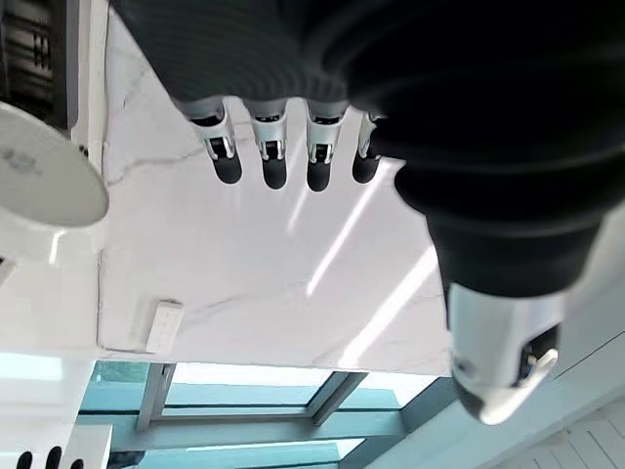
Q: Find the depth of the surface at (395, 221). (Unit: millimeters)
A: 773 millimeters
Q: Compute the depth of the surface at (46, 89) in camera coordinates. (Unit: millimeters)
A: 352 millimeters
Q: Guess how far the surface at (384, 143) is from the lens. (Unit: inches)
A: 2.6 inches
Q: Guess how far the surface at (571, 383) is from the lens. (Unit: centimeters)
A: 169.5 centimeters
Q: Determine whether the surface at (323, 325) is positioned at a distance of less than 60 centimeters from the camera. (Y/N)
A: N
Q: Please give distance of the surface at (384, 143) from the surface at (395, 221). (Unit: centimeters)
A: 73.1 centimeters
